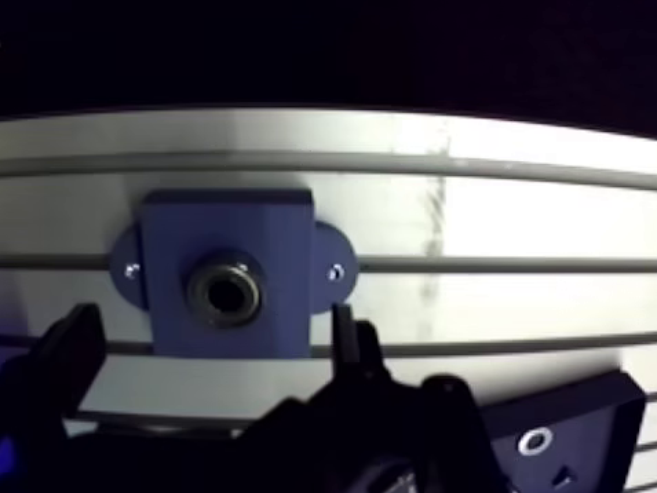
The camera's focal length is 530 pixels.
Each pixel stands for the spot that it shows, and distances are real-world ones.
The spot at pixel (261,132) lies at a distance from the spot at pixel (232,197) of about 1.3 inches.
Measured from the camera, the spot at pixel (553,11) is 41.4 inches away.
The picture puts the spot at pixel (244,329) at a depth of 9.3 inches.
Comparing how far the spot at pixel (452,154) and the spot at pixel (623,76) are from the camera, the farther is the spot at pixel (623,76).
From the lens, the spot at pixel (232,197) is about 8.9 inches away.
